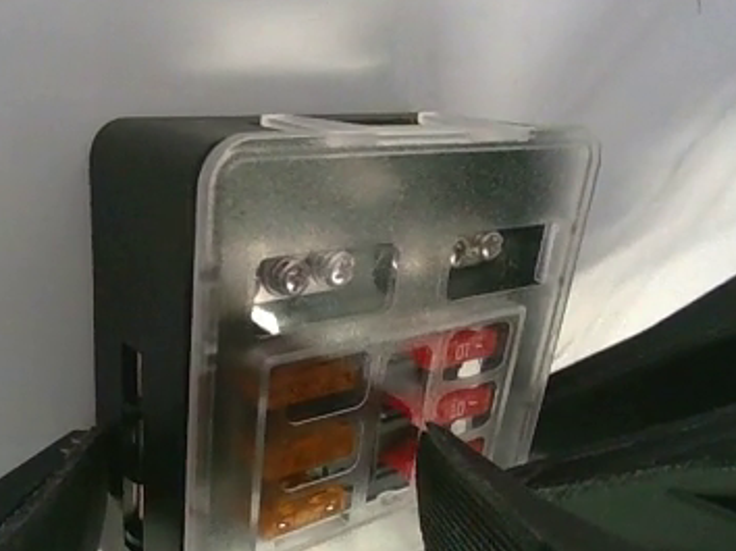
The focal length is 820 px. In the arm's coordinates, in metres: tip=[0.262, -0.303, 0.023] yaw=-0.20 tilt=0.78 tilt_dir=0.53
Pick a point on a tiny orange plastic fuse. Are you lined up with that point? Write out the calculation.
Tiny orange plastic fuse: pixel (285, 512)
Where the gripper would land if lowered straight down: (238, 427)
Gap right in the picture ≈ -0.003 m
Gap up in the picture ≈ -0.007 m
Picture right, in the arm's axes = (cos(yaw), sin(yaw)) = (cos(-0.20), sin(-0.20)) = (0.980, -0.199)
Picture up, in the arm's axes = (-sin(yaw), cos(yaw)) = (0.199, 0.980)
Move = gap right · picture right + gap up · picture up = -0.003 · (0.980, -0.199) + (-0.007) · (0.199, 0.980) = (-0.004, -0.006) m
Target = tip + move = (0.262, -0.303) + (-0.004, -0.006) = (0.258, -0.309) m
Distance to move = √((-0.004)² + (-0.006)²) = 0.007 m
Lined up (within 0.02 m)? 0.007 < 0.02, so yes
